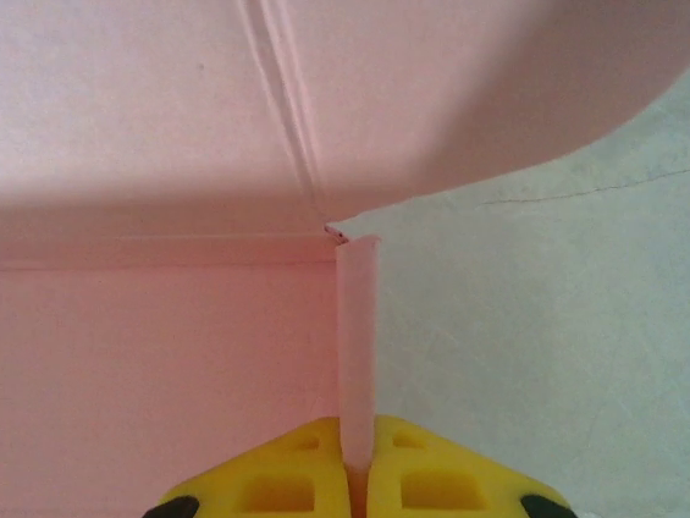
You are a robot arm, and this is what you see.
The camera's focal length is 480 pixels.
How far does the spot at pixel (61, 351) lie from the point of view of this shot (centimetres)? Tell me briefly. The depth of the spot at pixel (61, 351) is 12 centimetres.
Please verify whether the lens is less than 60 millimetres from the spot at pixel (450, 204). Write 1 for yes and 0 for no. 0
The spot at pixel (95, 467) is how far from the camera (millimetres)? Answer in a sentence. The range from the camera to the spot at pixel (95, 467) is 119 millimetres.
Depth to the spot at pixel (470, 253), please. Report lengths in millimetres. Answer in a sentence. The camera sees the spot at pixel (470, 253) at a depth of 142 millimetres.
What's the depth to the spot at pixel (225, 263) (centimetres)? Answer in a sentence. Measured from the camera, the spot at pixel (225, 263) is 11 centimetres away.
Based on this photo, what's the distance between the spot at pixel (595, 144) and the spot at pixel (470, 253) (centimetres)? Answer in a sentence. The direct distance between the spot at pixel (595, 144) and the spot at pixel (470, 253) works out to 5 centimetres.
